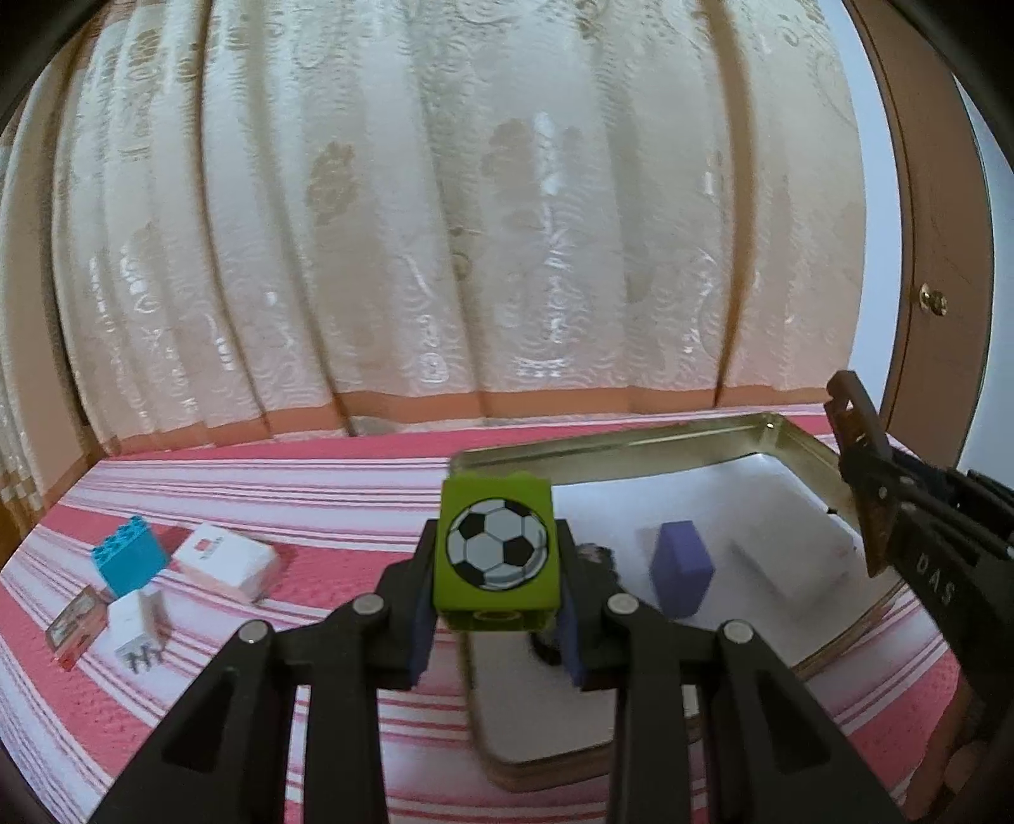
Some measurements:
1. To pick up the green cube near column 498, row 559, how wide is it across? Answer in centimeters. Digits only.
3
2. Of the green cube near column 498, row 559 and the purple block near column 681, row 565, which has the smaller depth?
green cube
